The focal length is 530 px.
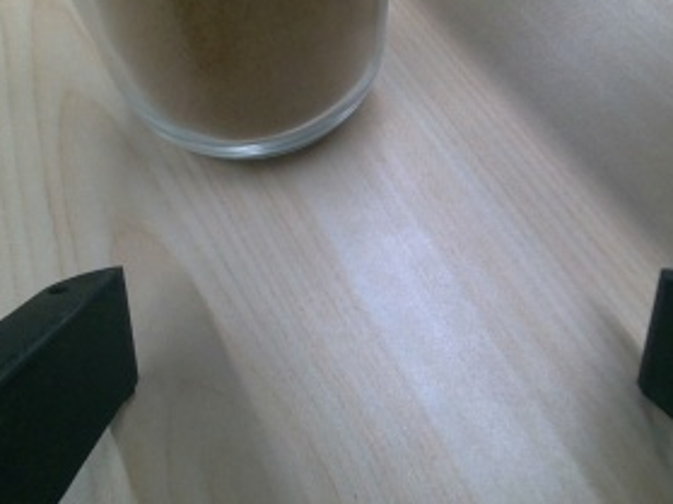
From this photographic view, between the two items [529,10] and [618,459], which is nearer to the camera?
[618,459]

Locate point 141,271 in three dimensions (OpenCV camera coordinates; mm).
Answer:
(-51, 5, 136)

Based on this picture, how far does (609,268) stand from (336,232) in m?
0.072

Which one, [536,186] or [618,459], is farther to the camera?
[536,186]

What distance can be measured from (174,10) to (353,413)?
95mm

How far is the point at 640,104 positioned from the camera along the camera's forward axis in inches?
6.36

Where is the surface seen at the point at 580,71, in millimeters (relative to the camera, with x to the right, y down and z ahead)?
(79, -58, 168)

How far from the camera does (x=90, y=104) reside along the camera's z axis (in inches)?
6.38

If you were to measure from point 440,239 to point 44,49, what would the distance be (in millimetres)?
144

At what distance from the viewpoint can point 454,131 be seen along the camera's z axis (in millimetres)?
157

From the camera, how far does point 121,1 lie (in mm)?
109

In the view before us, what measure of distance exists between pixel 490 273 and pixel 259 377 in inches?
2.51

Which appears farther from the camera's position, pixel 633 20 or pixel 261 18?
pixel 633 20

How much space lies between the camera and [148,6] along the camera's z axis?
108mm

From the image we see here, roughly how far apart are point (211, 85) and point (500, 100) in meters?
0.089

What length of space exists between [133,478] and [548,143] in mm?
140

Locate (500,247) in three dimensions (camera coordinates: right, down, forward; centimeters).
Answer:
(4.3, -0.1, 13.9)

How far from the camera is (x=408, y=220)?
14.3 cm

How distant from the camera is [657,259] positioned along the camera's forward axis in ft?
0.447

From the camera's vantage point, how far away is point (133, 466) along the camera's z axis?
0.114 meters

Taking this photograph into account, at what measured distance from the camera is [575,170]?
150 millimetres
